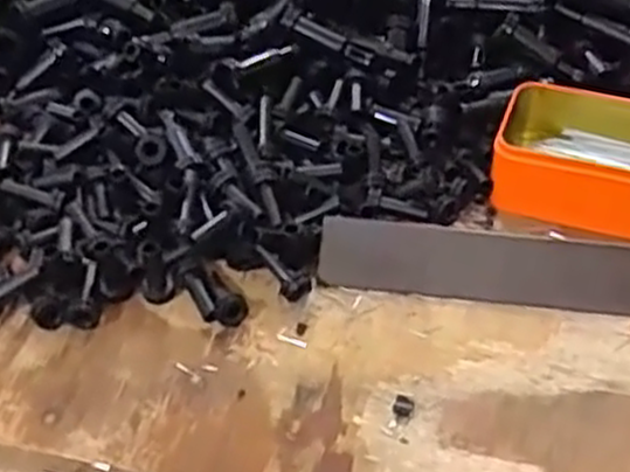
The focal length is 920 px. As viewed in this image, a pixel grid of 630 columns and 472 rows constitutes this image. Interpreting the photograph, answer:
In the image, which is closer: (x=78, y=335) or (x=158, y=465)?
(x=158, y=465)

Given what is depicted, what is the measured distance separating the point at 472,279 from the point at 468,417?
3.47 inches

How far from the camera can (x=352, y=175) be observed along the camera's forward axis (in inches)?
21.93

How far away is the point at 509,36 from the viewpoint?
0.604m

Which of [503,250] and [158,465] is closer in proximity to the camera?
[158,465]

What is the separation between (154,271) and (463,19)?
286mm

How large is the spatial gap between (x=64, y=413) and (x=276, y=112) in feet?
0.737

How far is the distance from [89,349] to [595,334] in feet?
0.888

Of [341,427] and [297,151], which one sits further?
[297,151]

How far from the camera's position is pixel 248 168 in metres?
0.543

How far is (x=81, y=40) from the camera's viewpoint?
2.151ft

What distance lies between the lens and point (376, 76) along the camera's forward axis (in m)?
0.605

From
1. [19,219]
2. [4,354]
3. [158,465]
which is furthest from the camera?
[19,219]

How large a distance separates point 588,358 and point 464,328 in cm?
6.6

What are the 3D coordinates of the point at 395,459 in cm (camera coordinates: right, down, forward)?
(3.9, 10.7, 44.1)

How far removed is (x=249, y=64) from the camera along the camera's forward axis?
59.3cm

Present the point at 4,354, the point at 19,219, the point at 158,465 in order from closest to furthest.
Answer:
1. the point at 158,465
2. the point at 4,354
3. the point at 19,219

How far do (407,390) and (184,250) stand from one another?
149 millimetres

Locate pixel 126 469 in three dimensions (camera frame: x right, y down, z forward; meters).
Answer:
(-0.090, 0.111, 0.442)

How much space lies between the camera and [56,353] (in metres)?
0.494

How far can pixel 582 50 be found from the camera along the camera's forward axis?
62.6 cm

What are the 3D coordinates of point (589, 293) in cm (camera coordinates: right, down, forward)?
(15.1, 3.2, 50.6)

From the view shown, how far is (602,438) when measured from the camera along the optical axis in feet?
1.467
